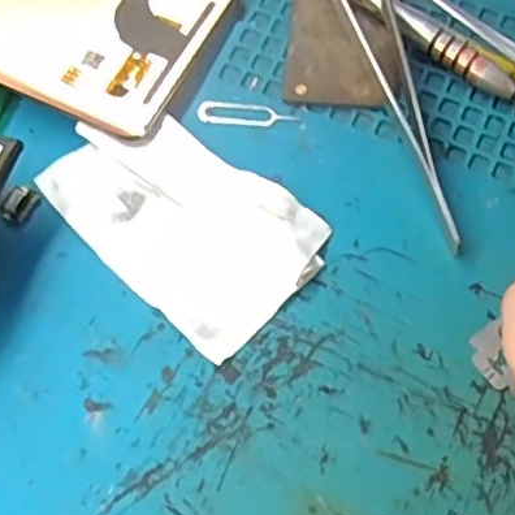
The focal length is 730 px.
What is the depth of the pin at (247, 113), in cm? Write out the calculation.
Endpoints: (197, 112), (298, 118)
Physical span: about 3.3 cm
Apparent span = sqrt((298 - 197)^2 + (118 - 112)^2) = 101 px
Depth = focal length * physical span / apparent span = 730 * 3.3 / 101 = 23.9 cm
